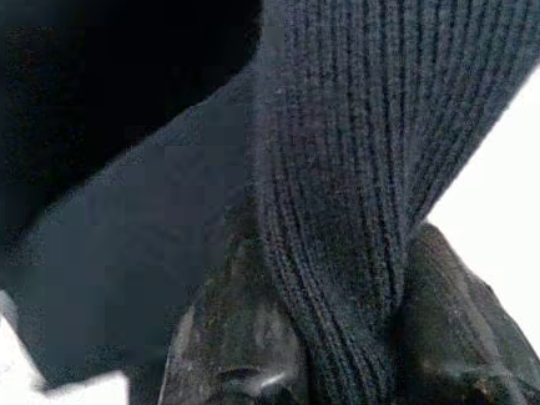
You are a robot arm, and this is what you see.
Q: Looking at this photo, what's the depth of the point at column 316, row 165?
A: 61 mm
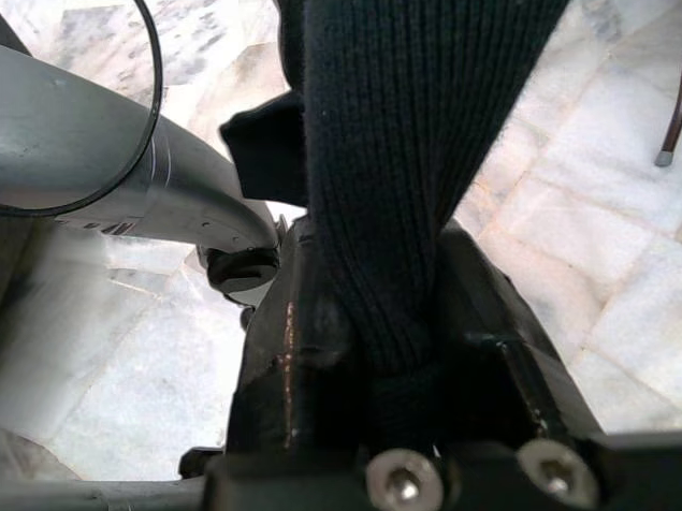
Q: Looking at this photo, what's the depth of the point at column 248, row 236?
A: 387 mm
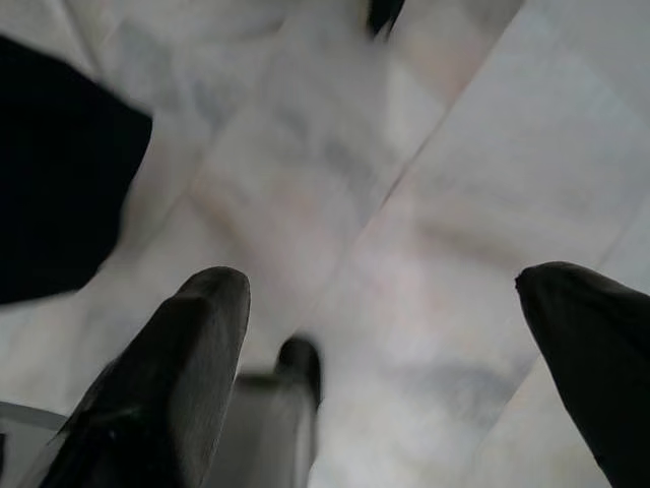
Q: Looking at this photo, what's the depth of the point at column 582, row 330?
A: 77 mm
